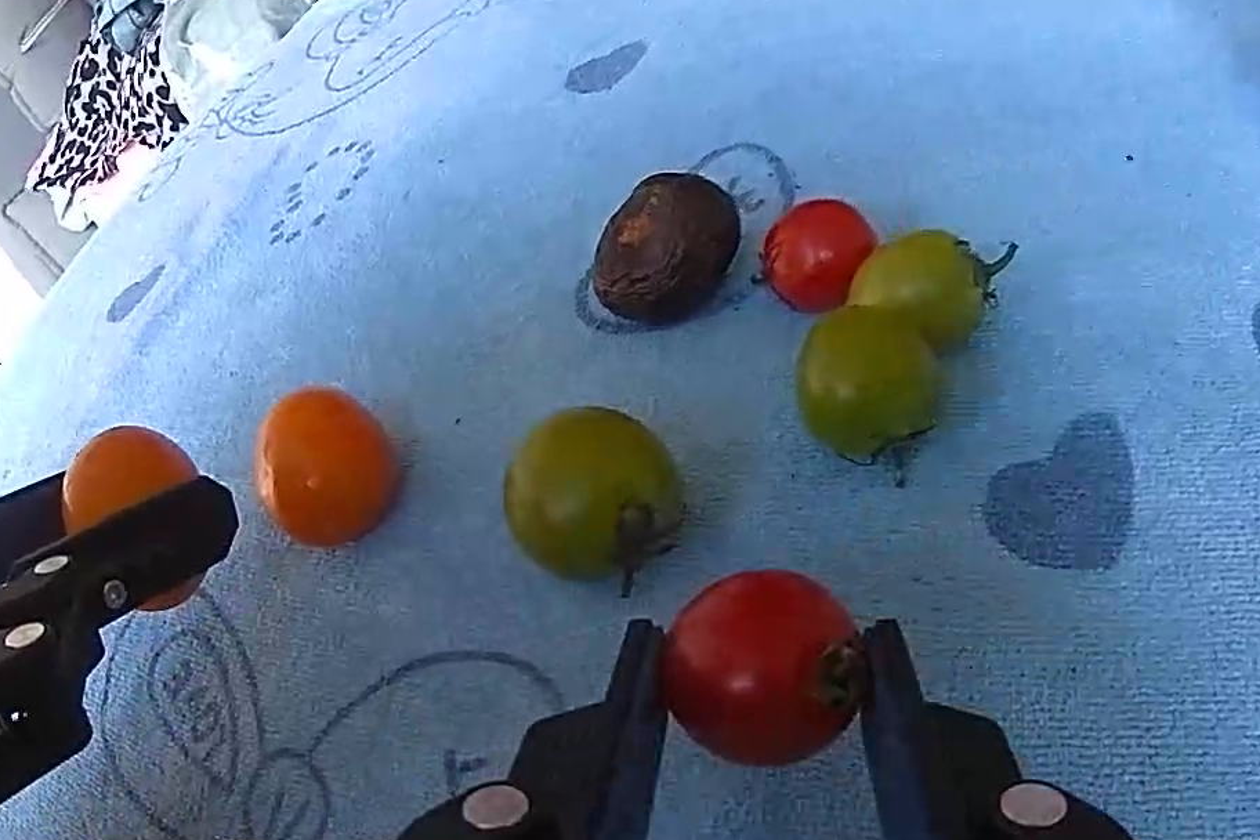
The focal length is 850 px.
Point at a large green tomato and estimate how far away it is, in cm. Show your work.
Position in the image: (594, 492)
Edges: (511, 536), (668, 451)
Apparent size = sqrt((668 - 511)**2 + (536 - 451)**2) = 179 px
Physical size ~ 3.5 cm
Depth = focal length * physical size / apparent size = 850 * 3.5 / 179 = 16.6 cm
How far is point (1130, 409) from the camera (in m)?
0.168
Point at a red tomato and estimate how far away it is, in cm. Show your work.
Position in the image: (763, 665)
Edges: (751, 765), (769, 571)
Apparent size = sqrt((769 - 751)**2 + (765 - 571)**2) = 195 px
Physical size ~ 2.7 cm
Depth = focal length * physical size / apparent size = 850 * 2.7 / 195 = 11.8 cm
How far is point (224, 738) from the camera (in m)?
0.168
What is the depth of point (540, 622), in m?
0.171
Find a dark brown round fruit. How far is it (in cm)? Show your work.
Position in the image: (666, 247)
Edges: (624, 319), (711, 180)
Apparent size = sqrt((711 - 624)**2 + (319 - 180)**2) = 164 px
Physical size ~ 4.1 cm
Depth = focal length * physical size / apparent size = 850 * 4.1 / 164 = 21.2 cm
